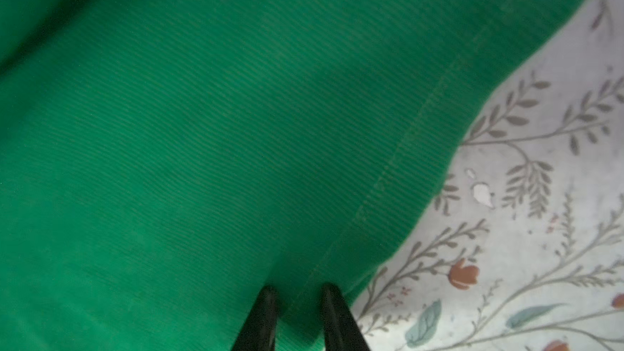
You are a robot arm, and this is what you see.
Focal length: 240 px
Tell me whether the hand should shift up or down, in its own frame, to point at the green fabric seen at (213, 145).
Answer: Up.
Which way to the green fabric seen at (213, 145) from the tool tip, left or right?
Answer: Left.
